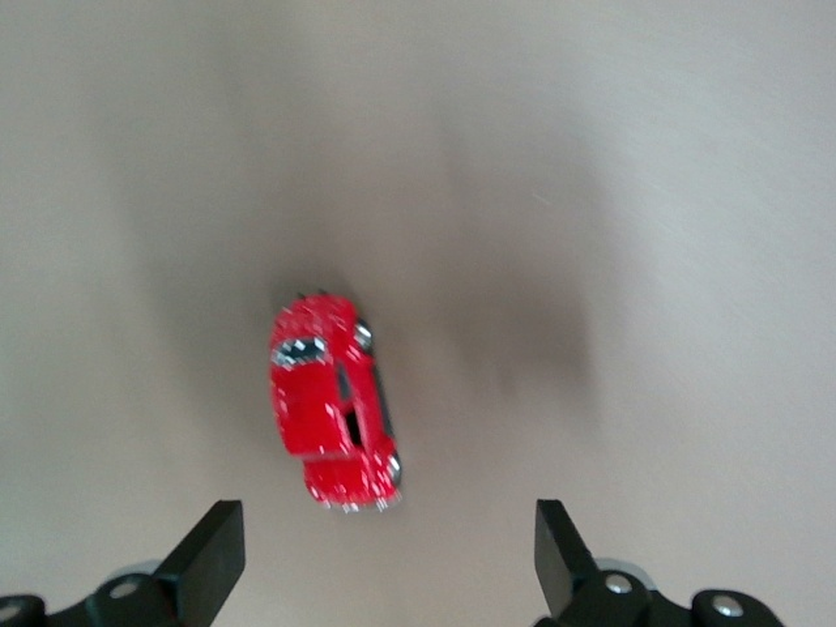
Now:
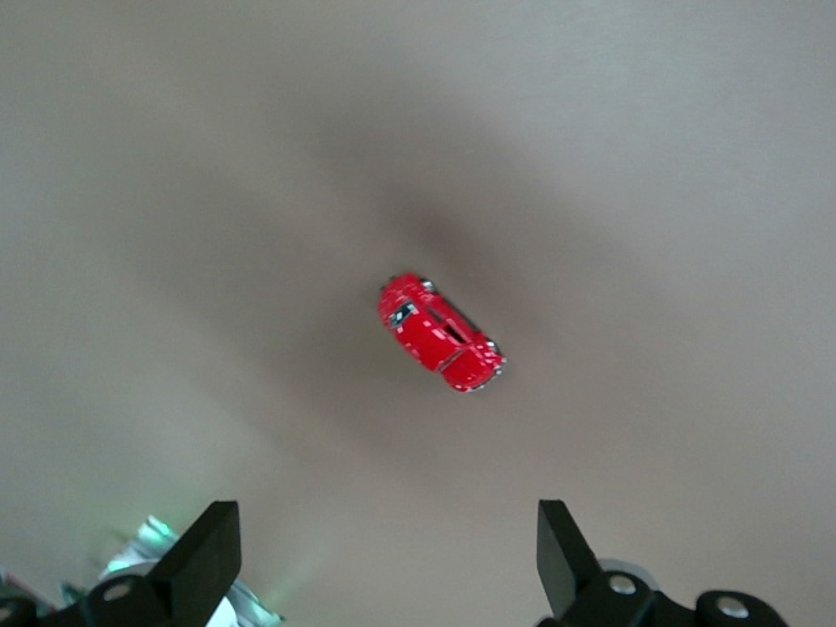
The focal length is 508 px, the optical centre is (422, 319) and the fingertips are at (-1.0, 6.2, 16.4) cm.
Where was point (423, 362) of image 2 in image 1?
[284, 430]
